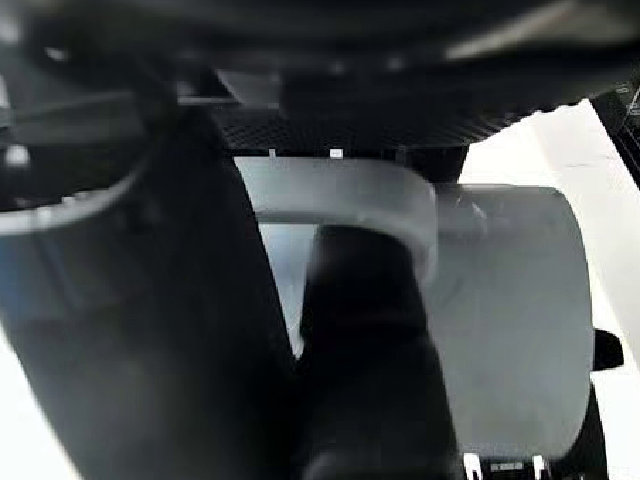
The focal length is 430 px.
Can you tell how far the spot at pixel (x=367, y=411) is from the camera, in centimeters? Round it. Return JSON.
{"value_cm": 5}
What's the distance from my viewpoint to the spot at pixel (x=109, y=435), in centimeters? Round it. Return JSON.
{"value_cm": 5}
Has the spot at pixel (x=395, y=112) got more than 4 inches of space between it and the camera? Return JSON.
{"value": false}
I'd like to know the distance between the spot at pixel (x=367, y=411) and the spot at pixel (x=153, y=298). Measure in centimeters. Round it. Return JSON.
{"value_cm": 3}
